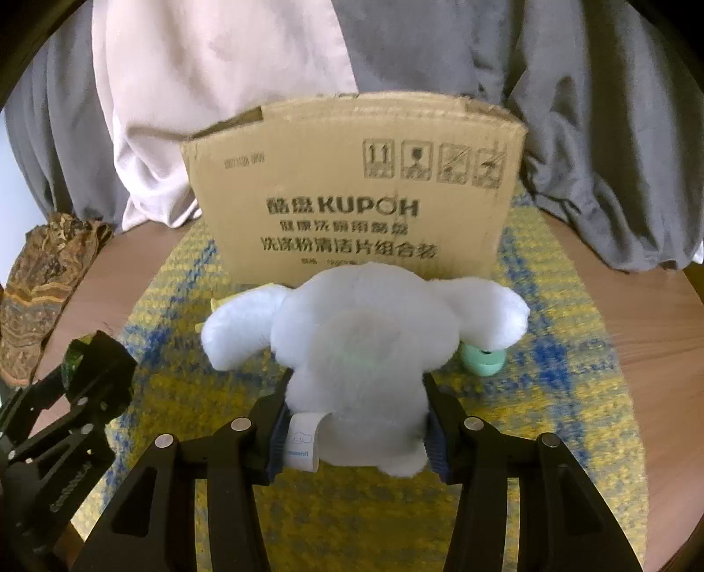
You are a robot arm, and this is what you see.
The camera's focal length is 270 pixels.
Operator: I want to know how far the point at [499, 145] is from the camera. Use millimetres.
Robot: around 116 mm
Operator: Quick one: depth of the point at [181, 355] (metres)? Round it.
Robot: around 0.20 m
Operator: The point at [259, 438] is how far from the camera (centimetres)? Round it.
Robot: around 7 cm
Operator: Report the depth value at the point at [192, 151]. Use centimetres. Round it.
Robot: around 14 cm
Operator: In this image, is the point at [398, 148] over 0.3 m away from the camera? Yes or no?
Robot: no
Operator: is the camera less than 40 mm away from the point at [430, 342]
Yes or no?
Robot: no
